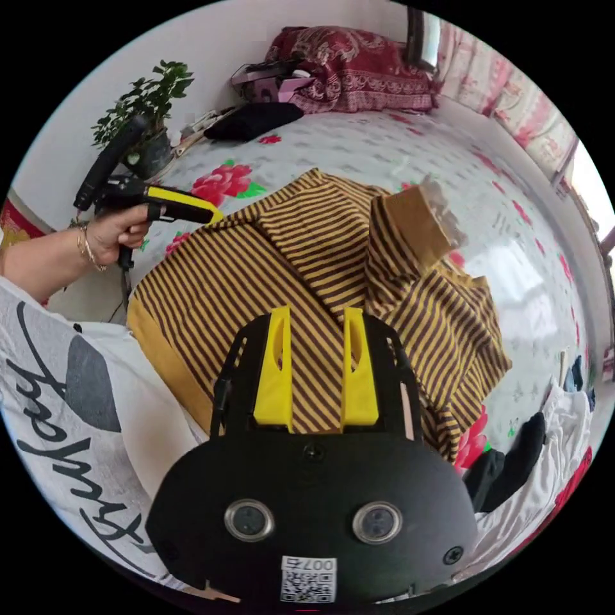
Tell me the distance between the spot at pixel x=194, y=377 and the spot at pixel x=462, y=316. I need it in inches. Roughly is fine. Reply in plain English.
The spot at pixel x=194, y=377 and the spot at pixel x=462, y=316 are 16 inches apart.
Next: the spot at pixel x=432, y=305 or the spot at pixel x=331, y=200, which is closer to the camera? Reply in plain English.
In the comparison between the spot at pixel x=432, y=305 and the spot at pixel x=331, y=200, the closer to the camera is the spot at pixel x=432, y=305.
Need depth of the spot at pixel x=462, y=316 from the camera. I need it in inches. Roughly is fine. Reply in plain English.
Relative to the camera, the spot at pixel x=462, y=316 sits at a depth of 9 inches.
Tell me the distance between the camera and the spot at pixel x=175, y=316. I need it in inches. Roughly is fine. Reply in plain English.
Along the camera's viewing axis, the spot at pixel x=175, y=316 is 9 inches out.
The spot at pixel x=255, y=297 from the spot at pixel x=321, y=448, distance in inches? Roughly is fine. Reply in plain English.
distance from the spot at pixel x=255, y=297 to the spot at pixel x=321, y=448 is roughly 9 inches
Can you tell how far the spot at pixel x=194, y=377 is from the camera in inches? Roughly is fine. Reply in plain English.
In this image, the depth of the spot at pixel x=194, y=377 is roughly 8 inches.
What depth would a depth sensor at the camera report for the spot at pixel x=255, y=297 in inches? Roughly is fine. Reply in plain English.
The spot at pixel x=255, y=297 lies at roughly 9 inches from the camera.
